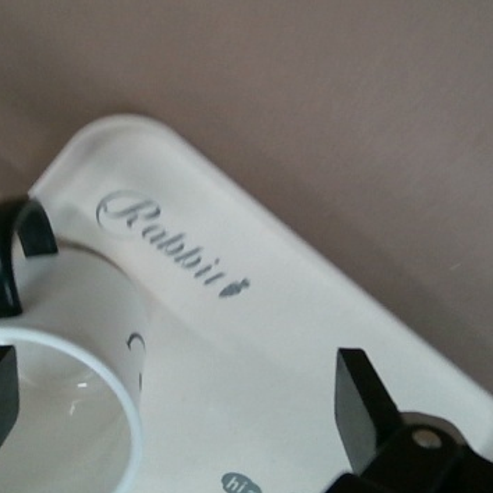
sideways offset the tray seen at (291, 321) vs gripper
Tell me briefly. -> Probably 2.1 inches to the right.
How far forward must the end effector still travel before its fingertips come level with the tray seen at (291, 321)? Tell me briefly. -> Roughly 4.7 inches ahead of the tips.
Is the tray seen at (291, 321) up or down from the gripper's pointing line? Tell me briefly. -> It's down in the gripper's frame.
